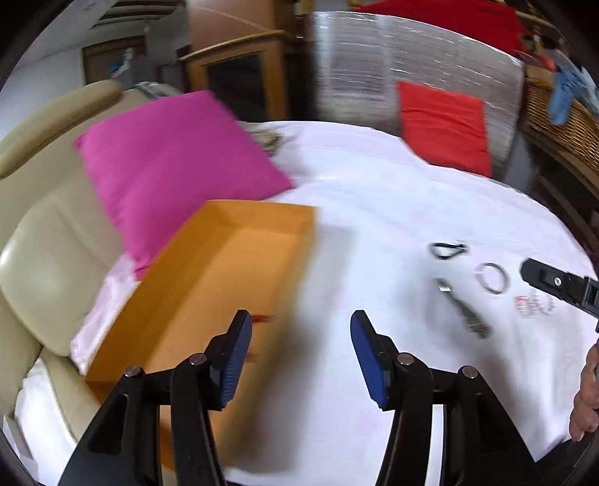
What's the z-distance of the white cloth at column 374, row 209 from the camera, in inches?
16.2 inches.
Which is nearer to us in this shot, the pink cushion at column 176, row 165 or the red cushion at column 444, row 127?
The pink cushion.
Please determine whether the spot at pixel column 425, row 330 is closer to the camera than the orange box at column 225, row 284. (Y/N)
Y.
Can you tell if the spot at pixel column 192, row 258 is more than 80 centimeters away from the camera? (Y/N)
N.
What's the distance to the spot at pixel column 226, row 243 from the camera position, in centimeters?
37.3 centimeters.
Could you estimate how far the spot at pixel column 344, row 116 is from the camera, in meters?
0.905 meters.
